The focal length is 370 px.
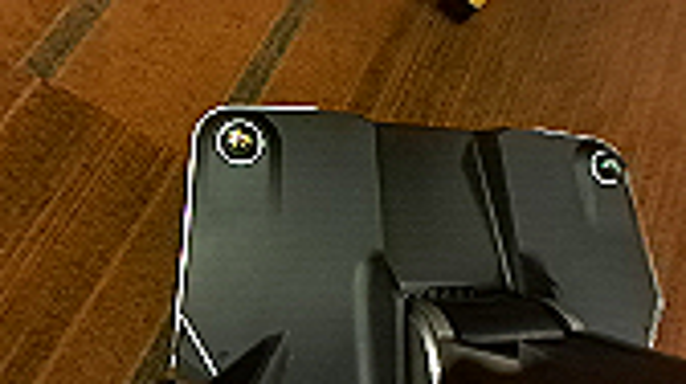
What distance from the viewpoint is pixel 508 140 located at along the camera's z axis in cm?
53.8

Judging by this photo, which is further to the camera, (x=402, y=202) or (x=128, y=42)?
(x=128, y=42)

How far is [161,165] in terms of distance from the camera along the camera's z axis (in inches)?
27.20

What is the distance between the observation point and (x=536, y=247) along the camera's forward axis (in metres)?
0.516

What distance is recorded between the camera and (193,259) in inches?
15.99

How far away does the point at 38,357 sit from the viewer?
1.969 ft

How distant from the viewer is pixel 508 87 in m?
0.915

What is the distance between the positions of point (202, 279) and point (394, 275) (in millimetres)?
221

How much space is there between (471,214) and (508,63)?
1.898 ft

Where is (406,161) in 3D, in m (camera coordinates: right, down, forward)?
(0.088, -0.043, 0.515)

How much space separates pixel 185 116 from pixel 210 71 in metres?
0.105

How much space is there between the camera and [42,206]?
0.634m

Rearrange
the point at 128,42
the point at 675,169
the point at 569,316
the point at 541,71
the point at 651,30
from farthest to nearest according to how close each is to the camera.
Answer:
the point at 651,30 > the point at 541,71 > the point at 675,169 > the point at 128,42 > the point at 569,316

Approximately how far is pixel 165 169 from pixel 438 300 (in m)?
0.546

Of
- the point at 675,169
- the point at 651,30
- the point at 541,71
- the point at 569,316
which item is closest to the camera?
the point at 569,316

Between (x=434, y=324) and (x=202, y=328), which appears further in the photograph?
(x=202, y=328)

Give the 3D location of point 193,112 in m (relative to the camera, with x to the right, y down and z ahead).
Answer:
(-0.287, -0.154, 0.716)

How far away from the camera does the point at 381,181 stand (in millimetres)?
501

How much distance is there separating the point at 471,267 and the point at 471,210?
0.079 metres

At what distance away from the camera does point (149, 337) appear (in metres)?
0.645

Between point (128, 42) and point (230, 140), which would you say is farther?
point (128, 42)

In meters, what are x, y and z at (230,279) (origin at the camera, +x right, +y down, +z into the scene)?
(-0.123, 0.097, 0.409)

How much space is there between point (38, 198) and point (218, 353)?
0.486 metres
